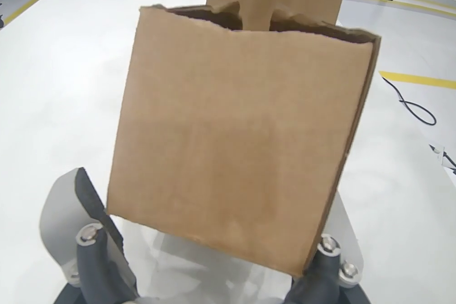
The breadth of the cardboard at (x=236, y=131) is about 8.6 cm.
